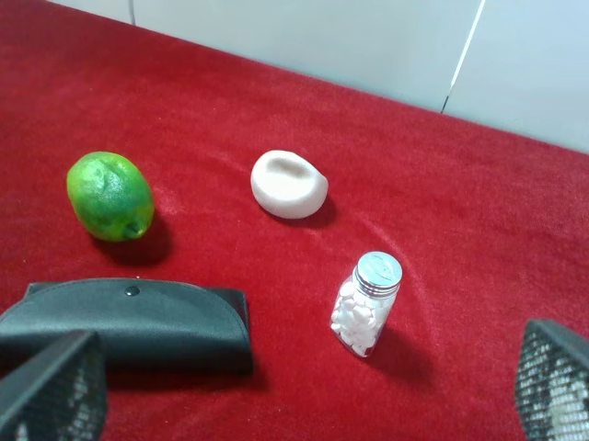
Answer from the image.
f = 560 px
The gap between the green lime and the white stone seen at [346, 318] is 166 millimeters.
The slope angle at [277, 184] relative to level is 23 degrees.
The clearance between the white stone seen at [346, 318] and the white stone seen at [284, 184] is 115 millimeters.
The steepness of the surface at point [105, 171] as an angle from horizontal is 3 degrees.
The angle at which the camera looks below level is 47 degrees.
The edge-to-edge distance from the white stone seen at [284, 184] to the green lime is 91 millimeters.
